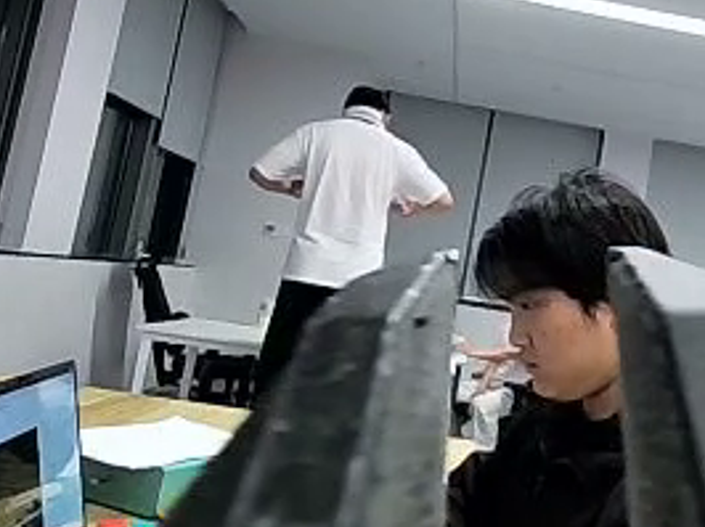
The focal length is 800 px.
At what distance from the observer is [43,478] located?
941 mm

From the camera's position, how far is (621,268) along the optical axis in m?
0.09

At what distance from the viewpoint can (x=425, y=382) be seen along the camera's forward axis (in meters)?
0.08

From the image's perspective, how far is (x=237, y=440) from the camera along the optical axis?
7.0cm

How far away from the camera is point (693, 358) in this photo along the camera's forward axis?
0.206 ft
